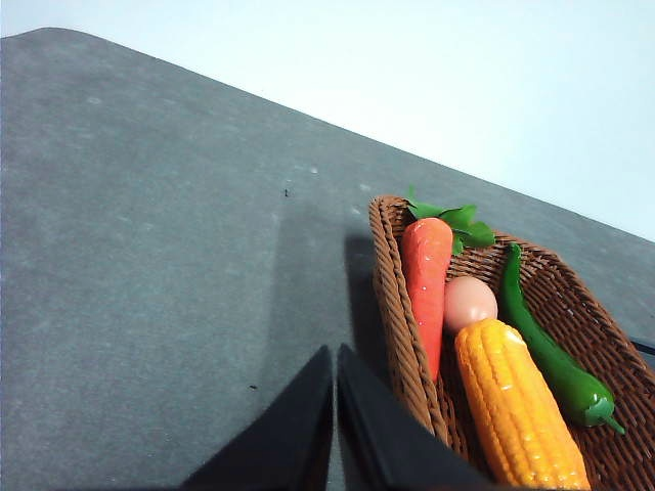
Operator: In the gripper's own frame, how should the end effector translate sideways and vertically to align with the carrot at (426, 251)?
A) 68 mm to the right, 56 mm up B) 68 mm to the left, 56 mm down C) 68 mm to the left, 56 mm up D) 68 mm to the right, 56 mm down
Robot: D) 68 mm to the right, 56 mm down
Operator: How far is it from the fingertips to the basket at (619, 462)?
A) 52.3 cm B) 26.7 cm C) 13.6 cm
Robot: B) 26.7 cm
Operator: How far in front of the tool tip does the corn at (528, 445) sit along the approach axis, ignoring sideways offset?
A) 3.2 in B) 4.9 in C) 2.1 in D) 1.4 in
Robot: A) 3.2 in
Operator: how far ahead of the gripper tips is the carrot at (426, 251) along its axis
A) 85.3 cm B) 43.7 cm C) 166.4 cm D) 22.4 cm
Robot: D) 22.4 cm
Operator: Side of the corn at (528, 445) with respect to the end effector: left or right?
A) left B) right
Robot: B) right
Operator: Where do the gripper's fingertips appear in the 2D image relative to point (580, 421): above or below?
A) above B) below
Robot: A) above
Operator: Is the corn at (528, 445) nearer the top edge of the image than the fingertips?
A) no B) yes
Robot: A) no
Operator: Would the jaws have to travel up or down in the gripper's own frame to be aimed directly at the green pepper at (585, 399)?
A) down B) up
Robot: A) down
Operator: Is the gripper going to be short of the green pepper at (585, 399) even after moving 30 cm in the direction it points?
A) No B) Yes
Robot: A) No
